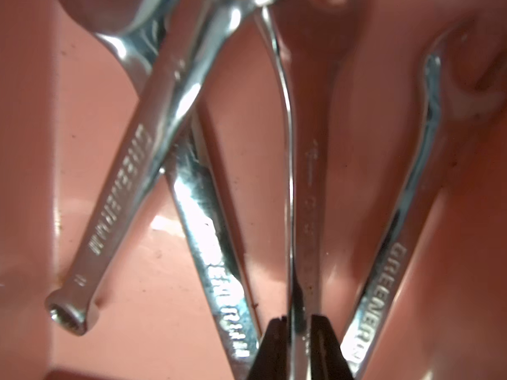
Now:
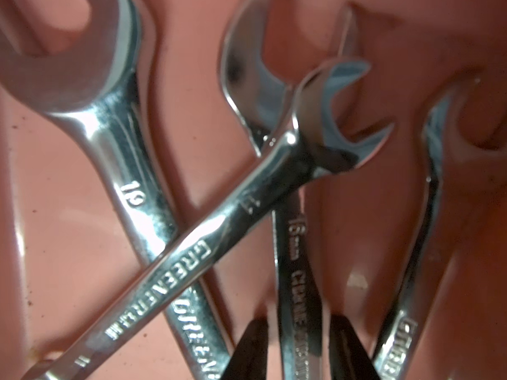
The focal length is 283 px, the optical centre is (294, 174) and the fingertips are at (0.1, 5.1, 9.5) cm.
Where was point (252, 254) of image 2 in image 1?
[268, 185]
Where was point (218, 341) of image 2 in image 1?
[231, 263]
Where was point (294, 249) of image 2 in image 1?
[307, 177]
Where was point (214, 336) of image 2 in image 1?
[228, 258]
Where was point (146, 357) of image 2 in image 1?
[164, 283]
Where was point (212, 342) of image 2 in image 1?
[226, 264]
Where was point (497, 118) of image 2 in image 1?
[483, 68]
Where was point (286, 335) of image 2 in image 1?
[295, 261]
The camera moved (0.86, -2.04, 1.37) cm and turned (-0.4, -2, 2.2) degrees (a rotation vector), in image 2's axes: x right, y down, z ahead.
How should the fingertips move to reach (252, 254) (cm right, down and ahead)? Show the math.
In image 1: (268, 185)
Lens distortion: small
Corrected for the turn = (268, 185) rotated by (0.4, 2, -2.2) degrees = (278, 184)
Disparity in y = 184 − 254 = -70 px
Pixels from centre = 184 − 174 = 10 px
Depth = (focal length × move down − pixels from centre × move ahead) ÷ disparity = (283 × (-2.04) − 10 × 1.37) ÷ (-70) = (-577.32 − 13.7) ÷ (-70) = -591.02 ÷ (-70) = 8.4 cm
Right of the camera ≈ -1.3 cm
Down from the camera ≈ 2.2 cm
Offset = (right, down, depth) − fingertips = (-1.3, 2.2, 8.4) − (0.1, 5.1, 9.5) = (-1.4, -2.9, -1.1) cm
Would the fingertips close on that exact spot? no
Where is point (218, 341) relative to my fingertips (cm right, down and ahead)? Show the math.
In image 1: (231, 263)
Lens distortion: small
Corrected for the turn = (231, 263) rotated by (0.4, 2, -2.2) degrees = (245, 262)
Disparity in y = 262 − 341 = -79 px
Pixels from centre = 262 − 174 = 88 px
Depth = (focal length × move down − pixels from centre × move ahead) ÷ disparity = (283 × (-2.04) − 88 × 1.37) ÷ (-79) = (-577.32 − 120.56) ÷ (-79) = -697.88 ÷ (-79) = 8.8 cm
Right of the camera ≈ -2.4 cm
Down from the camera ≈ 4.9 cm
Offset = (right, down, depth) − fingertips = (-2.4, 4.9, 8.8) − (0.1, 5.1, 9.5) = (-2.5, -0.2, -0.7) cm
Would the fingertips close on that exact spot? maybe
